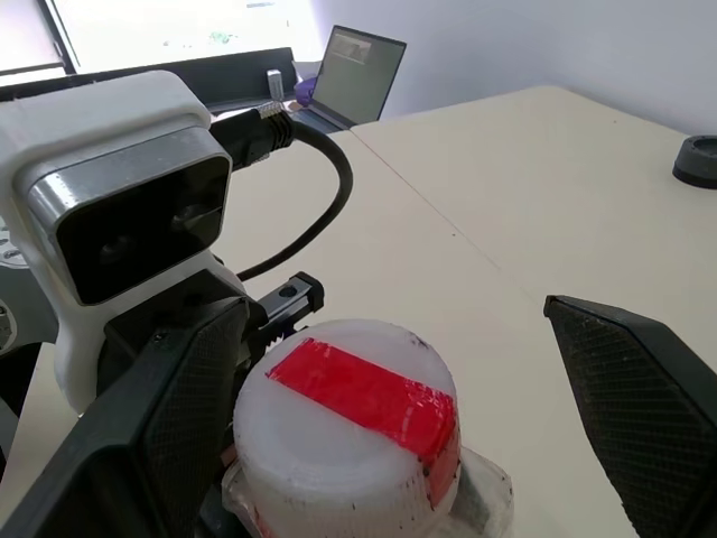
closer to camera: the spot at pixel (112,169) or the spot at pixel (661,371)?

The spot at pixel (661,371).

depth of the spot at pixel (343,426)

7.9 cm.

Give me the depth of the spot at pixel (666,461).

6.4 cm.

What is the distance between the camera and the spot at pixel (112,148)?

9.1 cm.

What's the camera depth reading for the spot at pixel (629,331)?

7.4 cm.

The spot at pixel (427,515) is how far from the camera?

7.7 cm.

